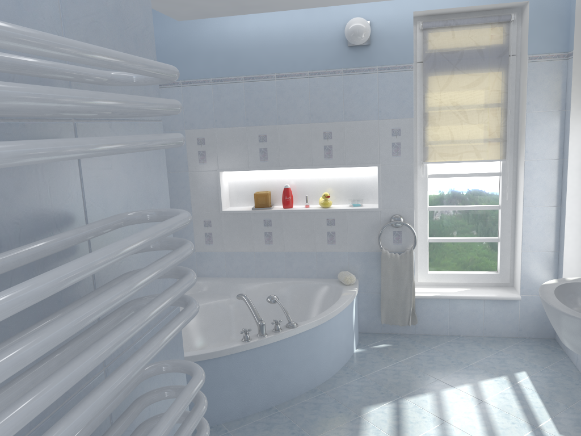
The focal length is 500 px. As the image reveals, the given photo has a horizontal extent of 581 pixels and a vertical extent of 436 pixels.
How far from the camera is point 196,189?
13.4 feet

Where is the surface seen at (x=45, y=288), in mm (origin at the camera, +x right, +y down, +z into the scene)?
(-180, 52, 369)

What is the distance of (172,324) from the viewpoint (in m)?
0.59

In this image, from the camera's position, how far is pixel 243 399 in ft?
9.55

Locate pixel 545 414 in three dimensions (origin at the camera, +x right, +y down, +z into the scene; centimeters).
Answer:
(142, 110, 280)

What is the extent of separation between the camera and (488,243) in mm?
3911

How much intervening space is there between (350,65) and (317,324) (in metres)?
1.87

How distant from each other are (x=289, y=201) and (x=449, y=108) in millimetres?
1406

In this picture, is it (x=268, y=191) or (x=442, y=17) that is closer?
(x=442, y=17)

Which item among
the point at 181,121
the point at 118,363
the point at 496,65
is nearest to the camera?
the point at 118,363

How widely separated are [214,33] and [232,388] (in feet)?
8.42

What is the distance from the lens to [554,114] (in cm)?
347

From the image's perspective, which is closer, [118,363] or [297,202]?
[118,363]

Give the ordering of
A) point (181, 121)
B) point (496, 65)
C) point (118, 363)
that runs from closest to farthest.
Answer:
point (118, 363) → point (496, 65) → point (181, 121)

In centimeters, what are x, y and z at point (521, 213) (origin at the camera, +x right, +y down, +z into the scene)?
(168, -4, 365)

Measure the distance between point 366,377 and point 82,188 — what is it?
9.82 ft

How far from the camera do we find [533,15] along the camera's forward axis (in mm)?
3385

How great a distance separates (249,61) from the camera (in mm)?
3807

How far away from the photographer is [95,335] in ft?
1.92

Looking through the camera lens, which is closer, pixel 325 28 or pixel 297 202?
pixel 325 28

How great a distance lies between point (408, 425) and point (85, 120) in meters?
2.63

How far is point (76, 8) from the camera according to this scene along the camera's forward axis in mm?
636

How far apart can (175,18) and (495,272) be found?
3014mm
